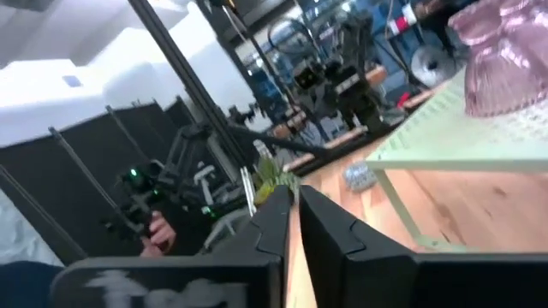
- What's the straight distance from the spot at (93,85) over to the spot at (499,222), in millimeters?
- They're about 4030 millimetres apart.
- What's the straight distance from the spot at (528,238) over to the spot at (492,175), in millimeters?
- They're about 119 millimetres apart.
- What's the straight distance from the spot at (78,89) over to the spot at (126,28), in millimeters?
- They're about 898 millimetres apart.
